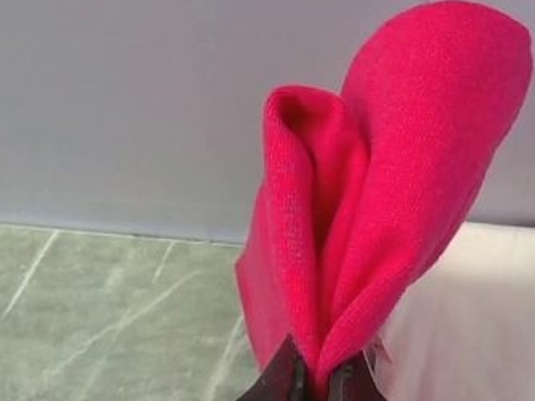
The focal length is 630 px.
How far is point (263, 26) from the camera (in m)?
0.214
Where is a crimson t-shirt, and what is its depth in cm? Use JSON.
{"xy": [381, 179], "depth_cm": 13.4}
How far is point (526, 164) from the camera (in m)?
0.293
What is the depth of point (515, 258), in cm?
35.6
